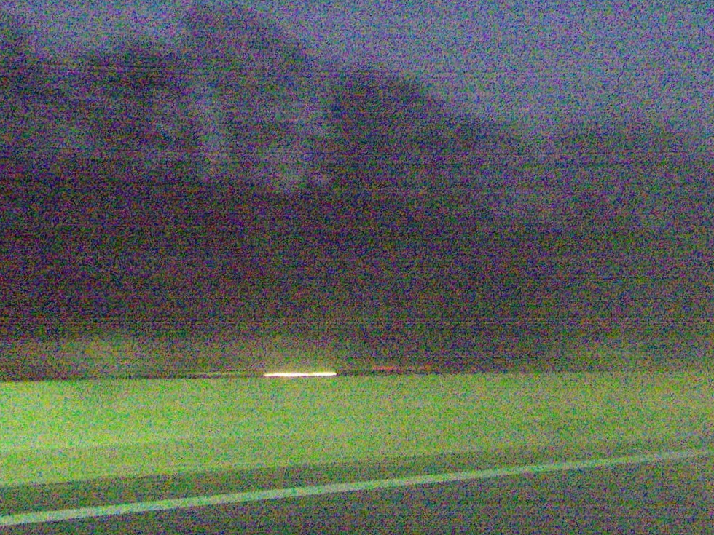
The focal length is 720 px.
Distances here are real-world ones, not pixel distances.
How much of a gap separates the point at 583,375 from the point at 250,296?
27536 mm

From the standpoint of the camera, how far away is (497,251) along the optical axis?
4532 centimetres

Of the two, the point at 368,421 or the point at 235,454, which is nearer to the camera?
the point at 235,454

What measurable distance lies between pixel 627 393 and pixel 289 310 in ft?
89.8

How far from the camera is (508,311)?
40605 mm

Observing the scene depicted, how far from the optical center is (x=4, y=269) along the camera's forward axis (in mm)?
32428

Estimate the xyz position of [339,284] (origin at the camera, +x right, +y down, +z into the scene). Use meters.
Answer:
(-0.89, 0.91, 39.72)

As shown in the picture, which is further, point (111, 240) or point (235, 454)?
point (111, 240)

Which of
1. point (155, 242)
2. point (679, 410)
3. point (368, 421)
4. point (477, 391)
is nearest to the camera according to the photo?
point (368, 421)

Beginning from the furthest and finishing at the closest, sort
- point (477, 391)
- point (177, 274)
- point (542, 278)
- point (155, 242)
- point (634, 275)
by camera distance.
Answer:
point (634, 275) > point (542, 278) > point (177, 274) > point (155, 242) > point (477, 391)

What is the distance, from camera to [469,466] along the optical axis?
715cm

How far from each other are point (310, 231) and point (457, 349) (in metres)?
9.43

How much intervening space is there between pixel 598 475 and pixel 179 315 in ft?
94.0

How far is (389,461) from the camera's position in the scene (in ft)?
25.7

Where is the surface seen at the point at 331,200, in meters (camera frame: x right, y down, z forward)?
(-1.51, -4.18, 48.22)

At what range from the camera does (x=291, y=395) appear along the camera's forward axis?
783 cm

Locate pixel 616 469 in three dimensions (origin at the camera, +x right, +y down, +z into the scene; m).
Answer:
(2.71, 2.02, 7.10)

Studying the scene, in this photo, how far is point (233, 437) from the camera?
24.8 feet

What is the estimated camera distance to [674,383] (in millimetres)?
10173

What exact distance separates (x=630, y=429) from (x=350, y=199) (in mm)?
39922

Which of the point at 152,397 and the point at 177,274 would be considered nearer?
the point at 152,397

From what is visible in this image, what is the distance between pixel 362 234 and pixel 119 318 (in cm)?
1297

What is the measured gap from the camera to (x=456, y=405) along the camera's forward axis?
863 centimetres
